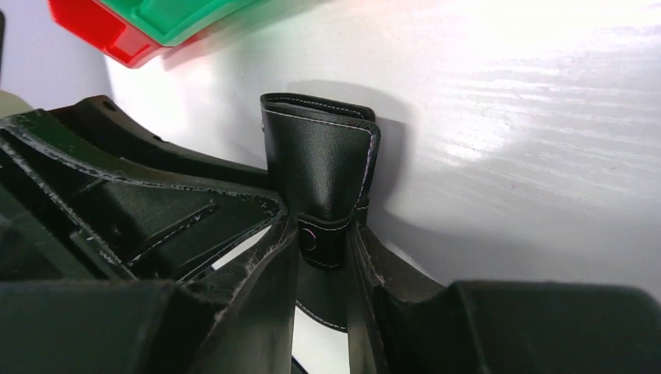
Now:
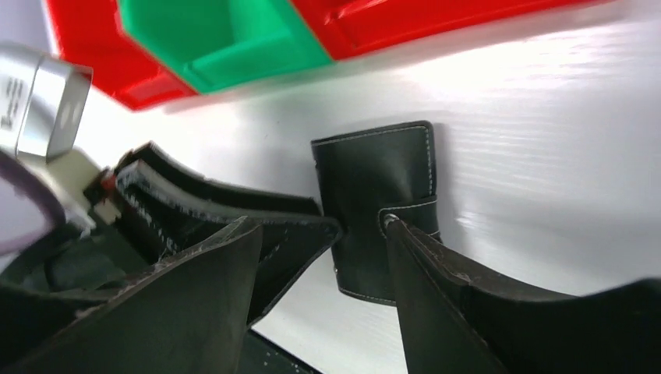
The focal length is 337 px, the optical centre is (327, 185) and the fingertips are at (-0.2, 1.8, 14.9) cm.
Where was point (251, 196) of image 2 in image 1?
[194, 162]
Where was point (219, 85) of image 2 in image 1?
[170, 32]
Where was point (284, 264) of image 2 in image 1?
[209, 242]
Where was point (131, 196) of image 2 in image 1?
[4, 144]
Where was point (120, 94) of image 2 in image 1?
[110, 49]
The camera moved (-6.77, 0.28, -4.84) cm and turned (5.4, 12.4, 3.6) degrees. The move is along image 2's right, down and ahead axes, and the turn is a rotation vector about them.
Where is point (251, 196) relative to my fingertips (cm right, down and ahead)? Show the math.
Same point in image 1: (194, 162)
Lens distortion: small
Without the rotation = (194, 162) rotated by (-5.4, -12.4, -3.6) degrees = (100, 205)
Disparity in x = 100 - 251 = -151 px
Pixels from centre = 100 - 327 = -227 px
Depth = (focal length × move right - pixels from centre × move ahead) / disparity = (337 × (-6.77) - (-227) × (-4.84)) / (-151) = (-2281.49 - 1098.68) / (-151) = -3380.17 / (-151) = 22.4 cm
Right of the camera = (x - centre x) × depth / focal length = (251 - 327) × 22.4 / 337 = -5.1 cm
Down from the camera = (y - centre y) × depth / focal length = (196 - 185) × 22.4 / 337 = 0.7 cm
From the fingertips = (right, down, depth) - fingertips = (-5.1, 0.7, 22.4) - (-0.2, 1.8, 14.9) = (-4.9, -1.1, 7.5) cm
Is that point where the fingertips would close? no
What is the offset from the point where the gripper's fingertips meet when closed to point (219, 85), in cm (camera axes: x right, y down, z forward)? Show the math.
Same point in image 1: (170, 32)
Lens distortion: small
Without the rotation = (170, 32) rotated by (-5.4, -12.4, -3.6) degrees = (69, 64)
Disparity in x = 69 - 219 = -150 px
Pixels from centre = 69 - 327 = -258 px
Depth = (focal length × move right - pixels from centre × move ahead) / disparity = (337 × (-6.77) - (-258) × (-4.84)) / (-150) = (-2281.49 - 1248.72) / (-150) = -3530.21 / (-150) = 23.5 cm
Right of the camera = (x - centre x) × depth / focal length = (219 - 327) × 23.5 / 337 = -7.5 cm
Down from the camera = (y - centre y) × depth / focal length = (85 - 185) × 23.5 / 337 = -7.0 cm
From the fingertips = (right, down, depth) - fingertips = (-7.5, -7.0, 23.5) - (-0.2, 1.8, 14.9) = (-7.3, -8.8, 8.6) cm
Is that point where the fingertips would close? no
